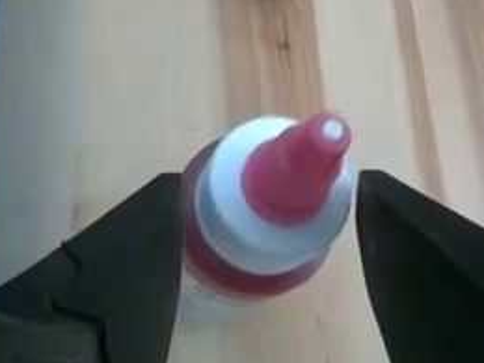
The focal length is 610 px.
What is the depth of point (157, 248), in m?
0.081
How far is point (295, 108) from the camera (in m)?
0.227
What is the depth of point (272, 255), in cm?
10.5
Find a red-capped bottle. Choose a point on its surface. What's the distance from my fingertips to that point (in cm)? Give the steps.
Where the fingertips would meet: pixel (276, 202), depth ≈ 11.0 cm
Red-capped bottle: pixel (267, 177), depth ≈ 9.9 cm
Ahead = object depth - fingertip depth = 9.9 - 11.0 = -1.1 cm
Right of the fingertips ≈ -0.2 cm
Down from the fingertips ≈ -0.6 cm
Straight-line distance = sqrt(ahead^2 + right^2 + down^2) = sqrt((-1.1)^2 + (-0.2)^2 + (-0.6)^2) = 1.3 cm
